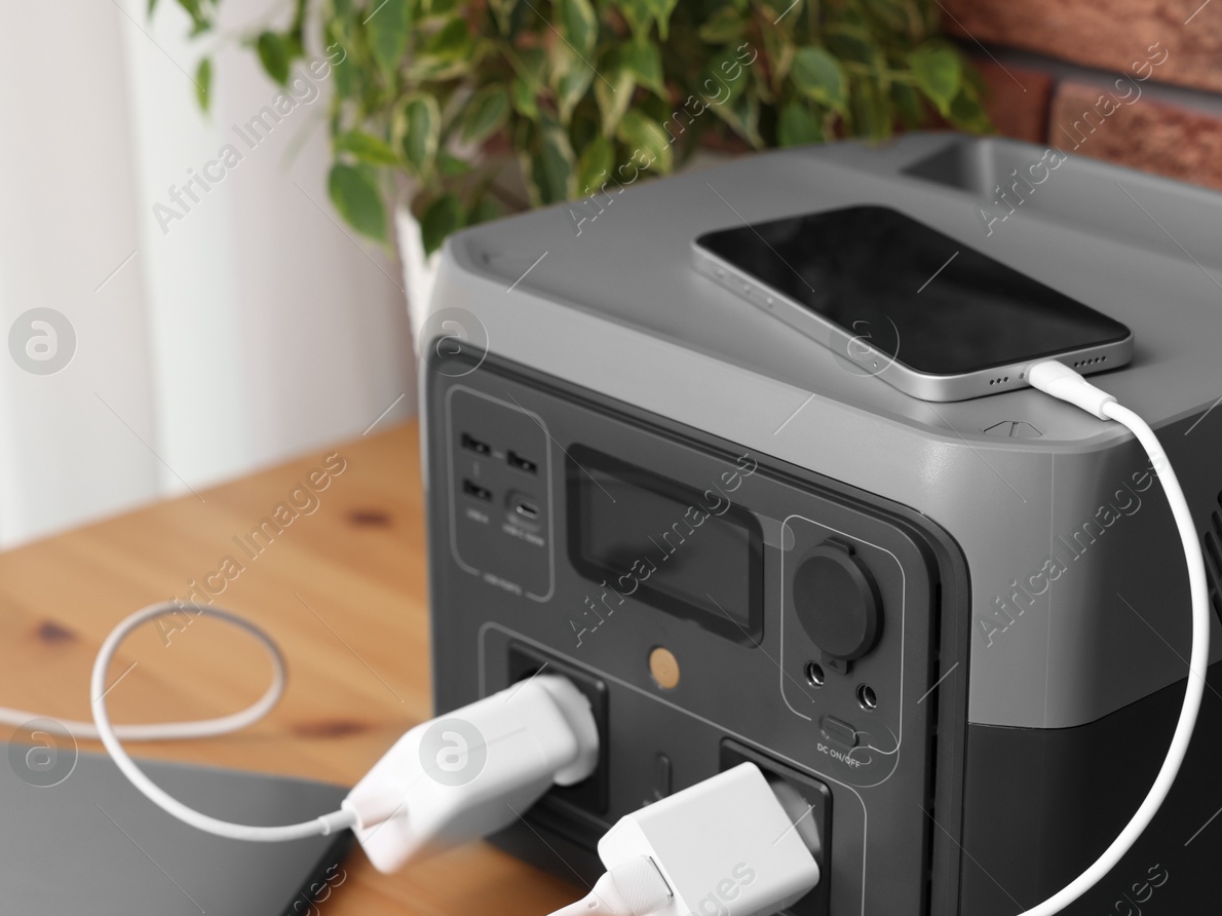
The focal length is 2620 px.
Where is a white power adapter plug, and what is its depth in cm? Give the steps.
Pixel: (472, 769)
Endpoints: (357, 835), (587, 707)
Apparent size = sqrt((587 - 357)^2 + (835 - 707)^2) = 263 px
True size ≈ 7.7 cm
Depth = focal length * true size / apparent size = 2620 * 7.7 / 263 = 76.7 cm
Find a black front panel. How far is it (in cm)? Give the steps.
Pixel: (704, 636)
Endpoints: (428, 380), (955, 863)
Apparent size = sqrt((955 - 428)^2 + (863 - 380)^2) = 715 px
True size ≈ 19.9 cm
Depth = focal length * true size / apparent size = 2620 * 19.9 / 715 = 72.9 cm
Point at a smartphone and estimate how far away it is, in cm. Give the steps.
Pixel: (908, 301)
Endpoints: (694, 241), (1128, 360)
Apparent size = sqrt((1128 - 694)^2 + (360 - 241)^2) = 450 px
True size ≈ 12.4 cm
Depth = focal length * true size / apparent size = 2620 * 12.4 / 450 = 72.2 cm
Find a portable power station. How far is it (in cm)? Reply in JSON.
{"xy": [963, 570], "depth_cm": 66.4}
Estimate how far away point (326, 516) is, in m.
1.035
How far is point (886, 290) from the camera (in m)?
0.730
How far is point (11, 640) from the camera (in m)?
0.943
